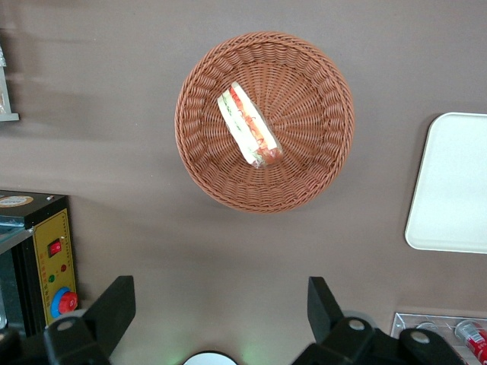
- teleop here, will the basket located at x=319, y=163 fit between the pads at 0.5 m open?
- Yes
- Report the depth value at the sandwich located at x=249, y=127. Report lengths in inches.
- ~17.1 in
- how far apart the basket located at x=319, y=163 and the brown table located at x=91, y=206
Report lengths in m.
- ~0.453 m
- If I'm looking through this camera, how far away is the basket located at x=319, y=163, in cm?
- ~52.2 cm
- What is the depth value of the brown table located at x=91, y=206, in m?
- ~0.592 m
